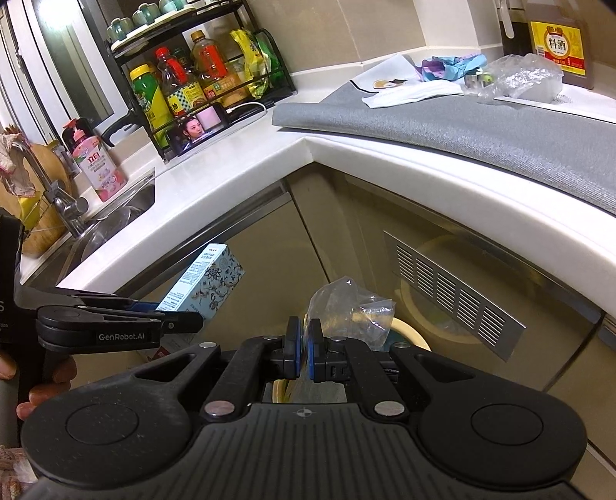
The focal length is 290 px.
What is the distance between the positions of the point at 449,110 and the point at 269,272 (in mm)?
328

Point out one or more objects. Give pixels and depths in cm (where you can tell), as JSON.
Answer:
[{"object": "carton", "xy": [210, 281]}, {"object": "grey mat", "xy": [481, 131]}, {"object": "sink", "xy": [127, 208]}, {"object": "condiment rack", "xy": [193, 69], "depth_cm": 59.9}, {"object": "phone", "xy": [200, 129], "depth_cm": 63.9}]

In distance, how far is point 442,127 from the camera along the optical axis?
19.9 centimetres

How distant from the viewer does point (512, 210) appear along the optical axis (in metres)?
0.145

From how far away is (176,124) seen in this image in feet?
2.035

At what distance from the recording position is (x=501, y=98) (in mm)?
249

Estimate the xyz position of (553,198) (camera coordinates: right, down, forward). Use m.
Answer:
(0.155, -0.038, 0.131)

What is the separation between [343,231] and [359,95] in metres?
0.238

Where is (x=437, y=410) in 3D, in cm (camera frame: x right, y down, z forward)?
(2.9, 3.4, 5.3)

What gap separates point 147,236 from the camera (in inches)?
12.30

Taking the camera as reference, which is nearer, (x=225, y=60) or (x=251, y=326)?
(x=251, y=326)

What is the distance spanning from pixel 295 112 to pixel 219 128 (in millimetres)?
351

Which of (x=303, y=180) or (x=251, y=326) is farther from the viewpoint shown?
(x=251, y=326)

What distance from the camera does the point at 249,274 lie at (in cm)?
41.7

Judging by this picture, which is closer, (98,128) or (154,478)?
(154,478)

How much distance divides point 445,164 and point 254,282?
1.037ft

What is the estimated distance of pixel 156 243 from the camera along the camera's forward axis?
12.57 inches

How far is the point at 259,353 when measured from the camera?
88 mm
